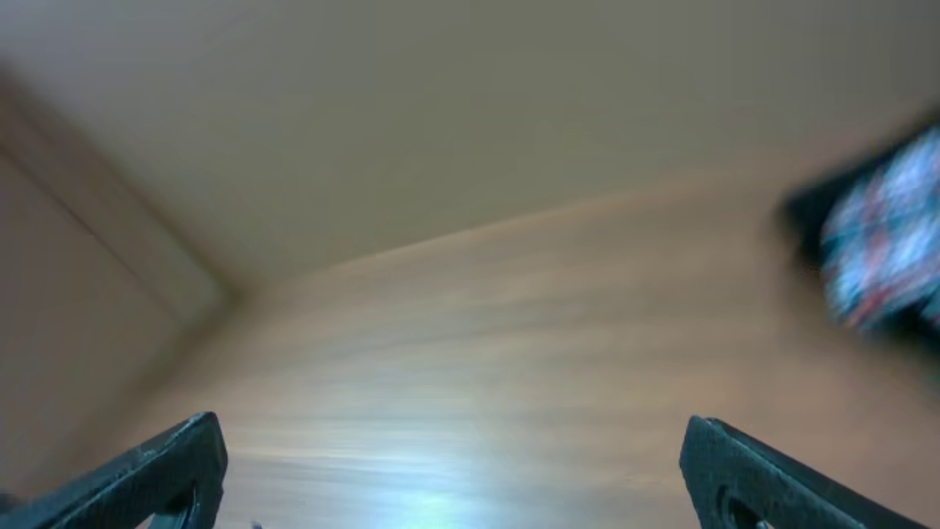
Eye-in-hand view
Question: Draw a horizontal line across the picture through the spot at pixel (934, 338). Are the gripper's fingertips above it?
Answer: No

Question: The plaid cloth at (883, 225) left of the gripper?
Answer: No

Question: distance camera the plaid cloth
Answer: 28.0 cm

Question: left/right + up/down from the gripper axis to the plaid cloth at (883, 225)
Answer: 24.7 cm to the right, 2.5 cm down

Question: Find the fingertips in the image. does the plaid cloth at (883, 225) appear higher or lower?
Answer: Higher

